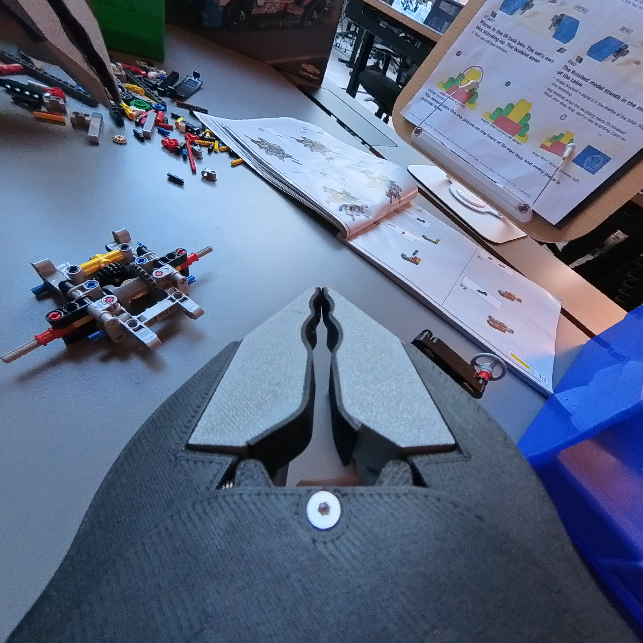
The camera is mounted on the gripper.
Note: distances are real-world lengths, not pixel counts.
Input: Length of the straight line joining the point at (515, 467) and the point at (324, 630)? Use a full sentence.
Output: The distance of the point at (515, 467) from the point at (324, 630) is about 4.8 cm.
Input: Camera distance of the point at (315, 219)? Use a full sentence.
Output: The distance between the lens and the point at (315, 219) is 33.0 cm.
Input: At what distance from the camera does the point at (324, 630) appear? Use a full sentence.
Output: The range from the camera to the point at (324, 630) is 3.8 cm.
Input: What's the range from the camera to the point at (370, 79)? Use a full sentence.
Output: The camera's distance to the point at (370, 79) comes out to 204.7 cm.
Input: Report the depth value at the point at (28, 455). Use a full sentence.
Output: The z-distance from the camera to the point at (28, 455) is 13.5 cm.
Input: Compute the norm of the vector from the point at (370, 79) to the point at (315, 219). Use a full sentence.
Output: Measured in 3D, the distance from the point at (370, 79) to the point at (315, 219) is 242.1 cm.
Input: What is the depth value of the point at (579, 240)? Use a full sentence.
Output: Looking through the camera, the point at (579, 240) is about 170.2 cm away.
